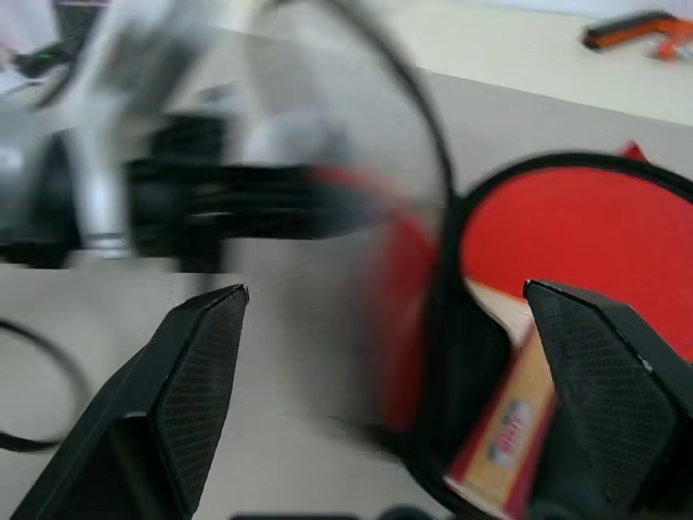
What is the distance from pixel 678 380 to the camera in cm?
6.2

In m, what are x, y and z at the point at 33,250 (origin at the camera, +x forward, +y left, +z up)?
(0.157, 0.114, 0.003)

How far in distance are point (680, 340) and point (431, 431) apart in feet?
0.474

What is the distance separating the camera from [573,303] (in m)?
0.084

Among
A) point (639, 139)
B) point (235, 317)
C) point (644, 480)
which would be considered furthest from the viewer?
point (639, 139)

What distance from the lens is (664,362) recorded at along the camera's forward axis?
0.065 m

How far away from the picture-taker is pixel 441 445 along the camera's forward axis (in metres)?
0.203

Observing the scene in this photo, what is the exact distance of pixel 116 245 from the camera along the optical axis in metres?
0.157

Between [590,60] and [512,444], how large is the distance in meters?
0.410

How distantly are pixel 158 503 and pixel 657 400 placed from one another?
3.01 inches

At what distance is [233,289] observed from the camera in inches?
3.86

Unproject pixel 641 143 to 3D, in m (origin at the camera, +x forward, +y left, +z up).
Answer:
(0.335, -0.238, 0.092)

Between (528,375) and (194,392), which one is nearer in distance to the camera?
(194,392)

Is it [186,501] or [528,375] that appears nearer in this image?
[186,501]

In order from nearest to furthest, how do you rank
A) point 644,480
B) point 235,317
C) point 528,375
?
1. point 644,480
2. point 235,317
3. point 528,375

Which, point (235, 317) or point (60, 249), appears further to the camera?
point (60, 249)

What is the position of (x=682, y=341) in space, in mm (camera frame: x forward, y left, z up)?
(226, -183, -44)

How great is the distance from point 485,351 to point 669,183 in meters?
0.197

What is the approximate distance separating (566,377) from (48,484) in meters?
0.090

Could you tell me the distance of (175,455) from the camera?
65 millimetres

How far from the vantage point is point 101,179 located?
151 millimetres

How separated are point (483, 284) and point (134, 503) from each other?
23.1 cm

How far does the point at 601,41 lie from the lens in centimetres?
43.8
